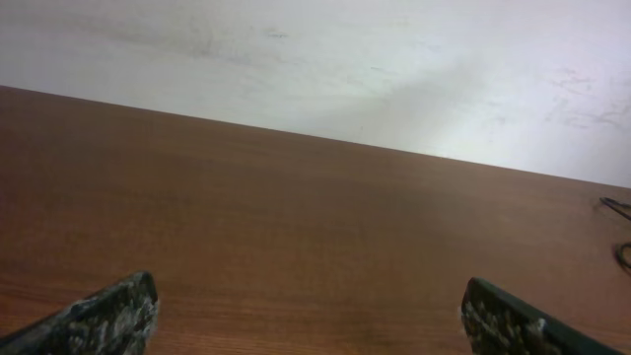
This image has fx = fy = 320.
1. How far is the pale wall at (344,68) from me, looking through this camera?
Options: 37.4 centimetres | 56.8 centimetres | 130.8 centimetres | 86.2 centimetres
56.8 centimetres
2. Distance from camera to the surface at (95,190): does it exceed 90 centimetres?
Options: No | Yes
No
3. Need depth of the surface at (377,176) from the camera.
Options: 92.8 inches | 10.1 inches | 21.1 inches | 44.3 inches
21.1 inches
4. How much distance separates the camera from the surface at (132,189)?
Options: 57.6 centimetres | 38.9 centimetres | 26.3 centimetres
38.9 centimetres
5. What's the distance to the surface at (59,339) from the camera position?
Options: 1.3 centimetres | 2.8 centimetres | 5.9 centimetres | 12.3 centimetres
5.9 centimetres
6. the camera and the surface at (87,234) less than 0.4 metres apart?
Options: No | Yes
Yes
